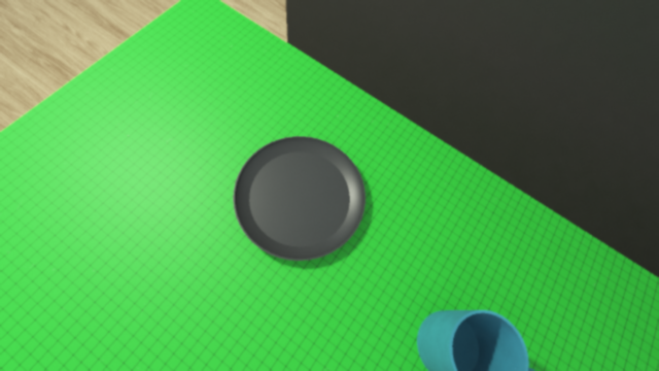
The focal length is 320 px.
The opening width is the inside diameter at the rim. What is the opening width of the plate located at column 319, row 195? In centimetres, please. 19.2
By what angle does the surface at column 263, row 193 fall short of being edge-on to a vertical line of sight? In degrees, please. 90
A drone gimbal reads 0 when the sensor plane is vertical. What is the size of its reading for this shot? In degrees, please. 68
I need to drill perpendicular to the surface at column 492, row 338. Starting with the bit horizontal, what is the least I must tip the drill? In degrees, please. 0
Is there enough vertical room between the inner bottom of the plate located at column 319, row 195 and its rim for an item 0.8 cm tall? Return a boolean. True
